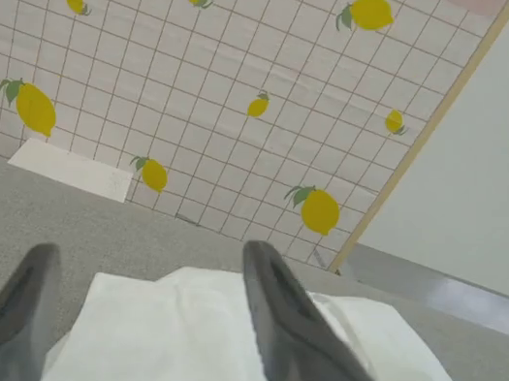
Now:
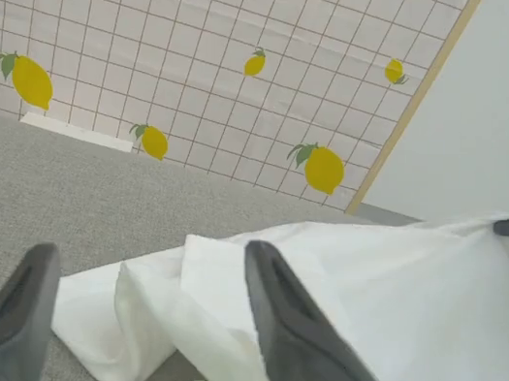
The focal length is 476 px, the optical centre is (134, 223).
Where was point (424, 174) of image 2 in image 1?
[417, 217]
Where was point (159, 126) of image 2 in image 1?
[160, 160]
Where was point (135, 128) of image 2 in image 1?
[136, 160]
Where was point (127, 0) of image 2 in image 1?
[136, 37]
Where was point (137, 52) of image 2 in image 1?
[142, 87]
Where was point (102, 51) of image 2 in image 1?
[108, 84]
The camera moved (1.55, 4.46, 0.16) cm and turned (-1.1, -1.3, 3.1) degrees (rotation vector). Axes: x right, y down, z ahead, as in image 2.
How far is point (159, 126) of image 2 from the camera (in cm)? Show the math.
In image 1: (160, 160)
Lens distortion: small
Corrected for the turn = (160, 160) rotated by (1.1, 1.3, -3.1) degrees = (167, 149)
Shift in y = 149 - 126 = 23 px
Pixels from centre = 149 - 223 = -74 px
Depth = (focal length * move down - pixels from centre * move ahead) / shift = (476 * 4.46 - (-74) * 0.16) / 23 = (2122.96 - (-11.84)) / 23 = 2134.8 / 23 = 92.8 cm
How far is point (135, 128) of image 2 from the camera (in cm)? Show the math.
In image 1: (136, 160)
Lens distortion: small
Corrected for the turn = (136, 160) rotated by (1.1, 1.3, -3.1) degrees = (143, 150)
Shift in y = 150 - 128 = 22 px
Pixels from centre = 150 - 223 = -73 px
Depth = (focal length * move down - pixels from centre * move ahead) / shift = (476 * 4.46 - (-73) * 0.16) / 22 = (2122.96 - (-11.68)) / 22 = 2134.64 / 22 = 97.0 cm
